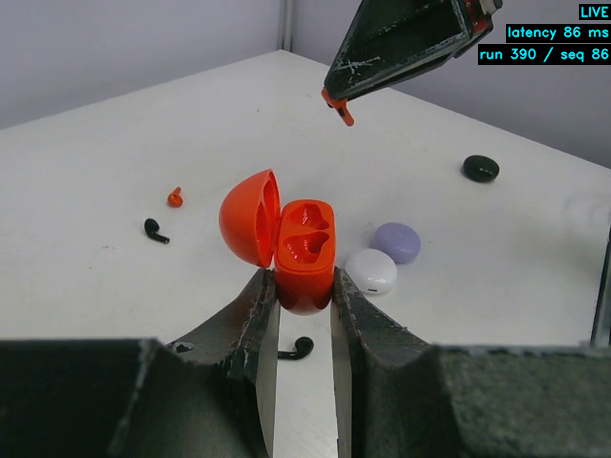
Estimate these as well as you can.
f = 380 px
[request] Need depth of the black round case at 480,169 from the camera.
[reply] ~51.5 cm
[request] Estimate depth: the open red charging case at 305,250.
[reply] ~12.9 cm
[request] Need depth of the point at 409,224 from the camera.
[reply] ~43.6 cm
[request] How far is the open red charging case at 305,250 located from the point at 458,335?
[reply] ~25.6 cm
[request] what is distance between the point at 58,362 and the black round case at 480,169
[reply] ~55.7 cm
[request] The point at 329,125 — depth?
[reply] ~60.0 cm
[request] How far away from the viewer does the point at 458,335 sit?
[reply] ~32.9 cm
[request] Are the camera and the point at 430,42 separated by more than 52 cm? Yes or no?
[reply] no
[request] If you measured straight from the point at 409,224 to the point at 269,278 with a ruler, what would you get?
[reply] ~33.5 cm
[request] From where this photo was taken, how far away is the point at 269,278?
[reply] ~12.9 cm
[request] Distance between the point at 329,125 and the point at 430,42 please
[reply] ~39.9 cm
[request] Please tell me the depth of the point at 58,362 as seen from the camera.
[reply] ~3.3 cm
